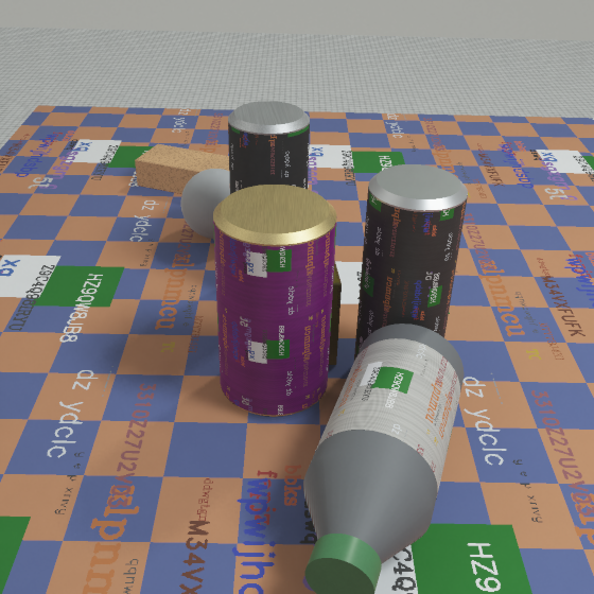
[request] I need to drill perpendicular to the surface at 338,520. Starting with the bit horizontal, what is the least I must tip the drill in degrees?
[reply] 51°
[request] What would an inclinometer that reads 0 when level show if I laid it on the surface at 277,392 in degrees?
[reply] 90°
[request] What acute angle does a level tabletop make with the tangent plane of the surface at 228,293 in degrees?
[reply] 90°
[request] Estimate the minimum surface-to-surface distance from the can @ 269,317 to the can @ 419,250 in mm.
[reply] 18 millimeters
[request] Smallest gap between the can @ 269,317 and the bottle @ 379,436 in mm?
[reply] 17 millimeters
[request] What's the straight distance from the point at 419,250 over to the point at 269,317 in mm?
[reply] 86 millimeters
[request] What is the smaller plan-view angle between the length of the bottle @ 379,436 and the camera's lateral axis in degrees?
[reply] 72°
